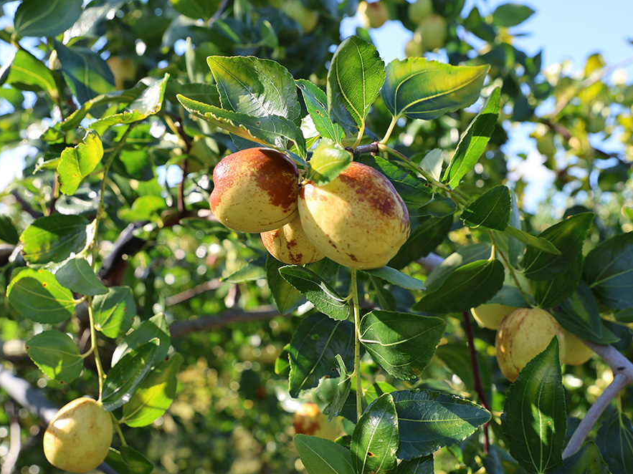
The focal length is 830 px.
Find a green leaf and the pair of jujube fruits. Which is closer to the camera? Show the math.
Green leaf: at (537, 414), depth ~ 33.4 cm
Pair of jujube fruits: at (310, 209), depth ~ 28.8 cm
Compare the depths: 28.8 < 33.4
Answer: pair of jujube fruits
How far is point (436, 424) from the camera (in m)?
0.31
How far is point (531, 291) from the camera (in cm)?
41.6
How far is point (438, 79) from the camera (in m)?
0.31
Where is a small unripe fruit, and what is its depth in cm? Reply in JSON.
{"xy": [355, 217], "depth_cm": 28.1}
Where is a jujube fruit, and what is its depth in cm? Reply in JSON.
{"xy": [254, 190], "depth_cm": 28.9}
